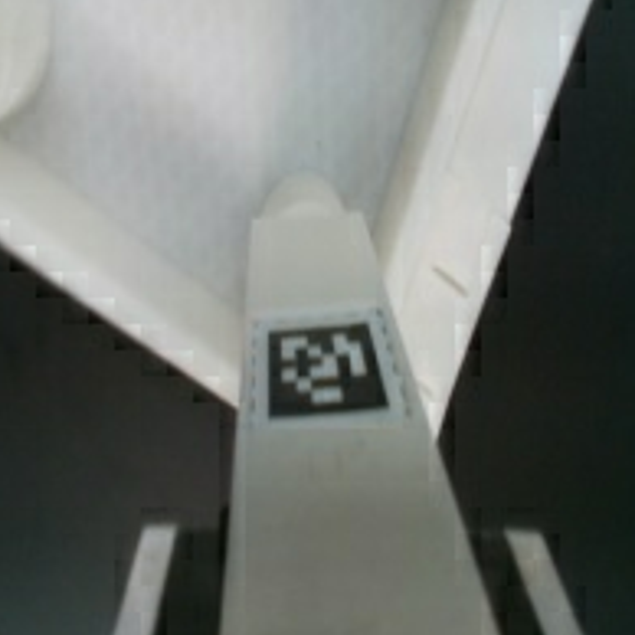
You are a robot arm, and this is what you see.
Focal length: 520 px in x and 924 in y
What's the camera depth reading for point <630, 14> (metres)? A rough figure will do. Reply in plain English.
Point <630, 14> sits about 0.17 m away.
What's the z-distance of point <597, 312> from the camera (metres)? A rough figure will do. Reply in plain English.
Around 0.19 m.
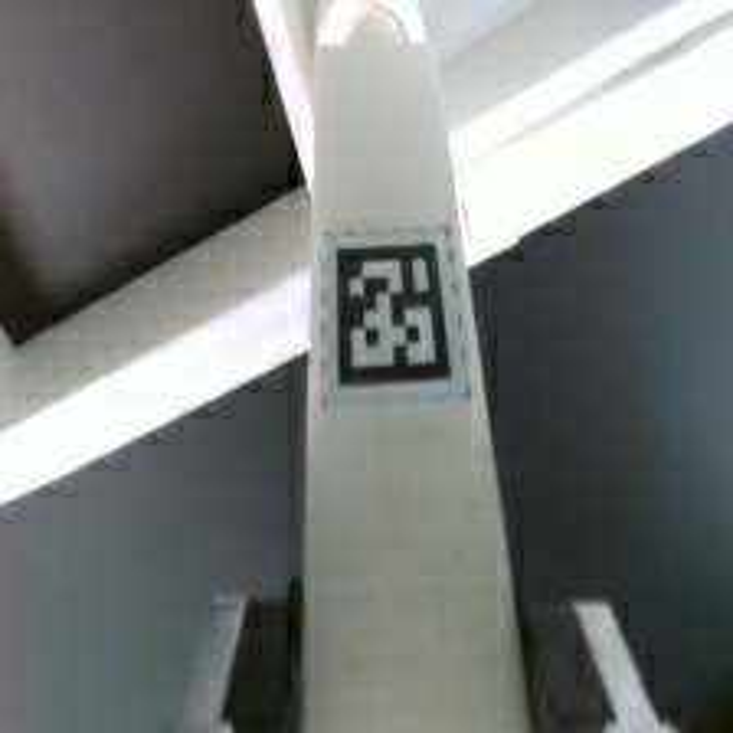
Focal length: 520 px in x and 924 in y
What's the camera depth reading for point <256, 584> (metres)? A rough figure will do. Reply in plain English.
Point <256, 584> sits about 0.30 m away.
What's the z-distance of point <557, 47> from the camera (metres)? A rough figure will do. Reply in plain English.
Around 0.16 m.
